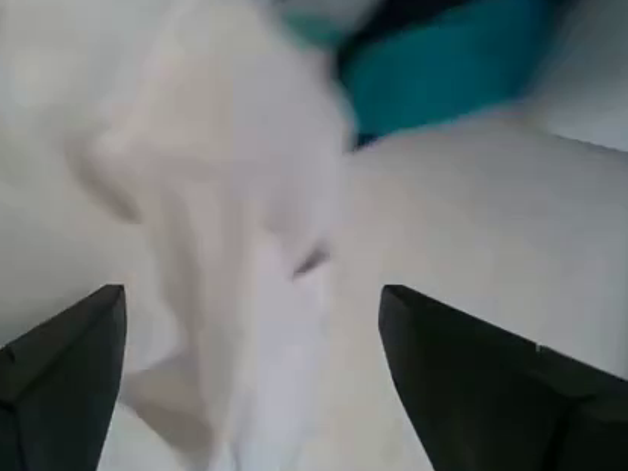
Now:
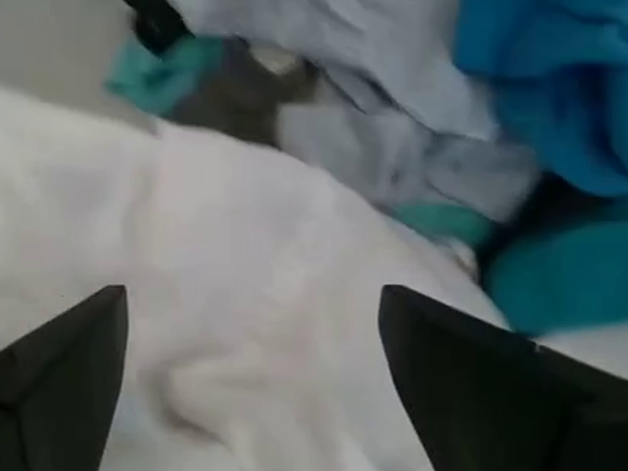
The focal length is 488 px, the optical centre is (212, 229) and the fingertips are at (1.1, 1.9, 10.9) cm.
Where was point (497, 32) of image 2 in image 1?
out of view
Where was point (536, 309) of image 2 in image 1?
[383, 112]
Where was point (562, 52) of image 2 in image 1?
out of view
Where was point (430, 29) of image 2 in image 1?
out of view
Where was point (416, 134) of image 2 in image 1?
out of view
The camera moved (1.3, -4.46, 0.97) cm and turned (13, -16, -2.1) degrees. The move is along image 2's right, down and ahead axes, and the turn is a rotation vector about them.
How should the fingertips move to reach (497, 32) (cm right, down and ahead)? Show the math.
Same point in image 1: out of view, so can't triangulate
Depth by eye ≈ 21.8 cm
Right of the camera ≈ 12.9 cm
Down from the camera ≈ -8.9 cm
Offset = (right, down, depth) - fingertips = (12.9, -8.9, 21.8) - (1.1, 1.9, 10.9) = (11.8, -10.8, 10.9) cm
Between the fingers? no
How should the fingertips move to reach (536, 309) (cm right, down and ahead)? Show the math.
Same point in image 1: (383, 112)
Lens distortion: small
With the camera's turn undone = (383, 112) rotated by (-13, 16, 2.1) degrees = (553, 226)
Shift in y = 226 - 309 = -83 px
Pixels from centre = 226 - 229 = -3 px
Depth = (focal length · move down - pixels from centre · move ahead) / shift = (488 · (-4.46) - (-3) · 0.97) / (-83) = (-2176.48 - (-2.91)) / (-83) = -2173.57 / (-83) = 26.2 cm
Right of the camera ≈ 17.6 cm
Down from the camera ≈ 4.4 cm
Offset = (right, down, depth) - fingertips = (17.6, 4.4, 26.2) - (1.1, 1.9, 10.9) = (16.5, 2.5, 15.3) cm
Between the fingers? no
